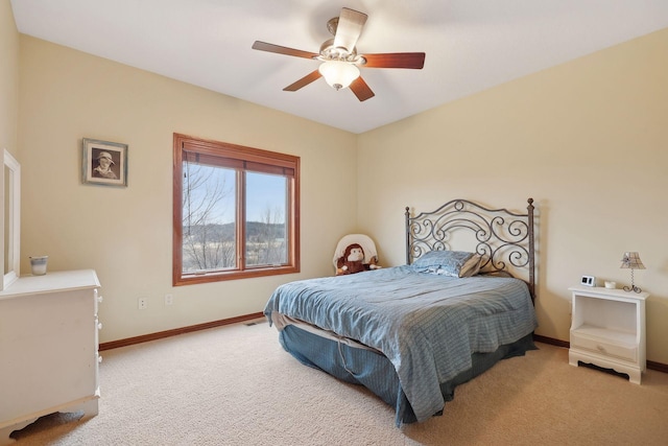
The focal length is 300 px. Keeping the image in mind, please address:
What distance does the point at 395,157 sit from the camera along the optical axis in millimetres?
4293

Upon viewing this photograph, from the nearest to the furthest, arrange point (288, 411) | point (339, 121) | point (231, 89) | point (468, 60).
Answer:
point (288, 411)
point (468, 60)
point (231, 89)
point (339, 121)

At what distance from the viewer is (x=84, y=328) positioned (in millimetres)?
1800

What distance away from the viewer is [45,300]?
1701 mm

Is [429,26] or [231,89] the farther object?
[231,89]

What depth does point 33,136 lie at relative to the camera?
96.1 inches

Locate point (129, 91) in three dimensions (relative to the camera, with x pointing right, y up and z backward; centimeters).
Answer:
(-192, 124, -286)

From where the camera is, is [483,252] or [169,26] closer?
[169,26]

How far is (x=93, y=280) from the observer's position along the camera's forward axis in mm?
1996

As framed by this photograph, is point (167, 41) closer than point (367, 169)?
Yes

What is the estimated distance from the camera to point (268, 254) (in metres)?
4.01

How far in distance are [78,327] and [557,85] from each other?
4216mm

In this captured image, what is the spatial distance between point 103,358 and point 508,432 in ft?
9.85

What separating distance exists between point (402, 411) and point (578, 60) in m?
3.26

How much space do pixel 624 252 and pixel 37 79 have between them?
16.3ft

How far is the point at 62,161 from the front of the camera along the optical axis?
2553mm

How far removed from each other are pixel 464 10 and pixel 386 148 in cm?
234

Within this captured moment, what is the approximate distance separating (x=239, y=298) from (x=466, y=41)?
341cm

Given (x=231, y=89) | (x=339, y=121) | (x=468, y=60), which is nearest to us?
(x=468, y=60)

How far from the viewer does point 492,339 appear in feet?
7.24

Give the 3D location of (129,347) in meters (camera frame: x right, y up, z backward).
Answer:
(-1.88, -1.14, -2.79)

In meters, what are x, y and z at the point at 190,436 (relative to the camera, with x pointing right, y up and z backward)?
(-0.77, -1.14, -1.63)

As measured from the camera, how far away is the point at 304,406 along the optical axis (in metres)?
1.89
